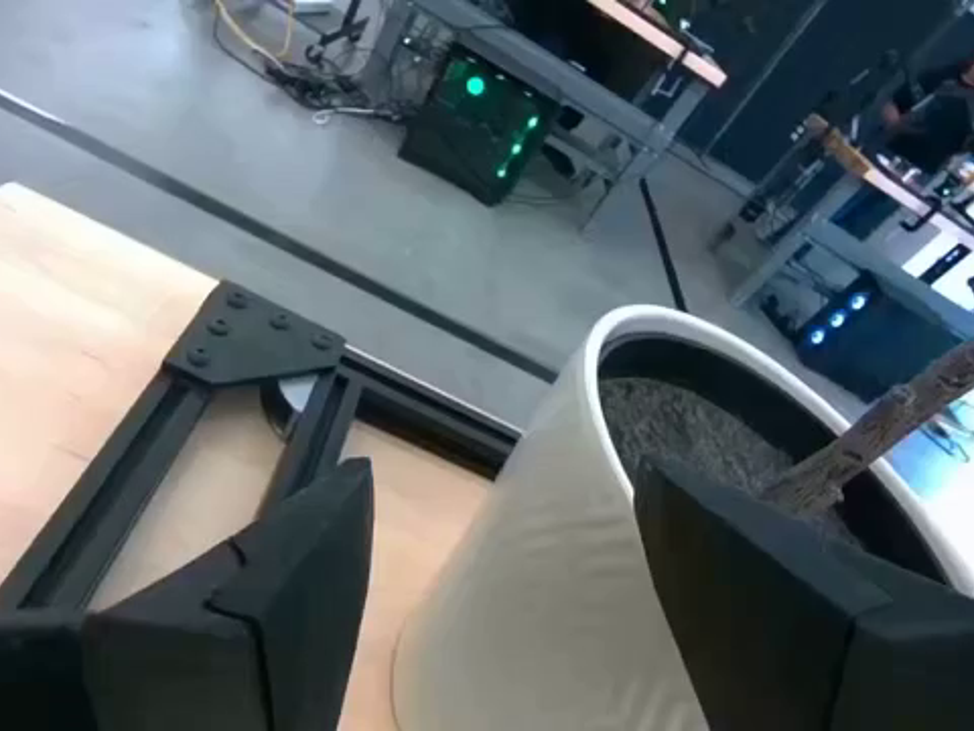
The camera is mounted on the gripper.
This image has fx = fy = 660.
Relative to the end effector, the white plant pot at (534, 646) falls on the right.
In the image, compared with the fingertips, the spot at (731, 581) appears lower.
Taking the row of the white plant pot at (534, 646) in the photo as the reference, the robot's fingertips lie above it.
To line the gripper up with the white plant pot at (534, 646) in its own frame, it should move 1.1 centimetres right and 5.5 centimetres down.
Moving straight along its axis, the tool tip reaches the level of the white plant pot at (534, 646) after 2.3 centimetres.
